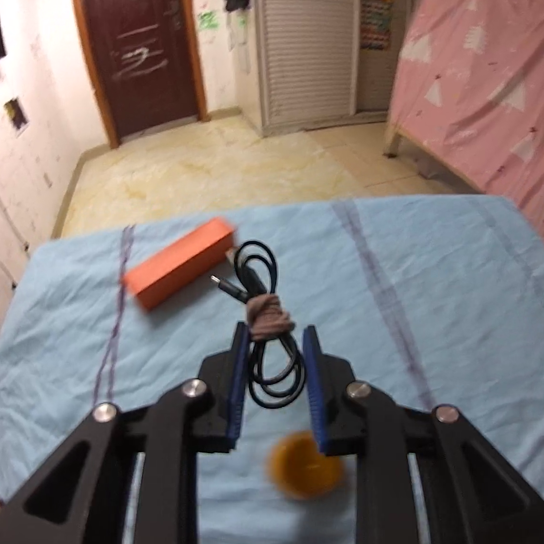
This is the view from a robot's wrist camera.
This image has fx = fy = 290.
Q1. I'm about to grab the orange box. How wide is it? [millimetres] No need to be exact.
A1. 31

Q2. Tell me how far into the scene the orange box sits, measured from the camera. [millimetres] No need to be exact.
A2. 196

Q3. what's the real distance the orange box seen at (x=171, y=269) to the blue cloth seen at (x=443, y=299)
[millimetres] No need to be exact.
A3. 205

